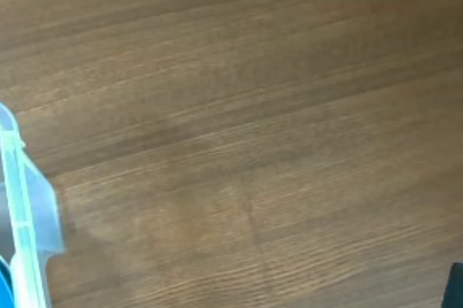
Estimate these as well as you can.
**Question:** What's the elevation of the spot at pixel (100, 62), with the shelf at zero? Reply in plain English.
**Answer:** Its height is 0.0 in.

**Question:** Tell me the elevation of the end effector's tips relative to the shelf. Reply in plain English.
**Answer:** The drop is 13.0 in.

